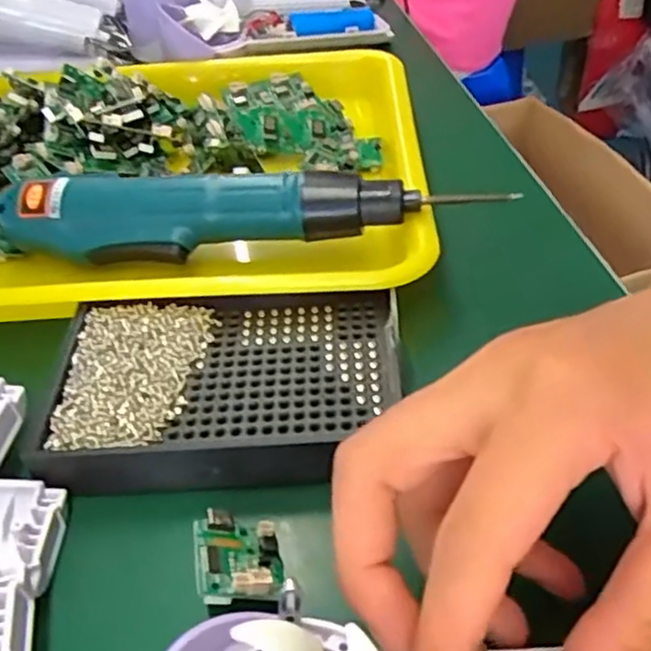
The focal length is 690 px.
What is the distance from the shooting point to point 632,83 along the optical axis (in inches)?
59.47

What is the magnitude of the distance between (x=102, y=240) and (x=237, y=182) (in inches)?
2.82

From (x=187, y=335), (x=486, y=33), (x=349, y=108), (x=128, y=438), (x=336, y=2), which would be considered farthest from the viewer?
(x=486, y=33)

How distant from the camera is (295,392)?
0.270m

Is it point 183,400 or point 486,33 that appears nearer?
point 183,400

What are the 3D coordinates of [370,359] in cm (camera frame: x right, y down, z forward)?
(1.8, 1.4, 28.0)

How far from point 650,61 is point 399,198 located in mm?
1373

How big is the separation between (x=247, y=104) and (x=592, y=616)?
37.4cm

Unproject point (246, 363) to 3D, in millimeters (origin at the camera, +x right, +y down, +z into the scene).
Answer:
(-32, 16, 284)

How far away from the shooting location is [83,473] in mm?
247

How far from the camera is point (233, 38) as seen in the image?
48.3 cm

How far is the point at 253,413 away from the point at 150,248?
0.110 m

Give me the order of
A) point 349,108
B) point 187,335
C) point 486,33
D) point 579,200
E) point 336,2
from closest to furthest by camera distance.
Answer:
point 187,335 < point 349,108 < point 336,2 < point 486,33 < point 579,200

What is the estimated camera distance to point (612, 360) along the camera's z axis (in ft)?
0.531

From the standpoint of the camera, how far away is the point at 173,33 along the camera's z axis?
48.1 cm

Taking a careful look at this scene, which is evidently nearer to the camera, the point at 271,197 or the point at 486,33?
the point at 271,197

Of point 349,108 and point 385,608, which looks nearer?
point 385,608

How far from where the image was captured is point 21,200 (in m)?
0.334

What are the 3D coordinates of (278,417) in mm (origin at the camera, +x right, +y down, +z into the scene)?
(-18, 35, 263)

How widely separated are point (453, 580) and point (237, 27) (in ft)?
1.419

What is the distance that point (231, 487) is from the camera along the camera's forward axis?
25.6 cm

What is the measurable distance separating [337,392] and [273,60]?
0.292 m

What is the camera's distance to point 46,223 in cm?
33.3
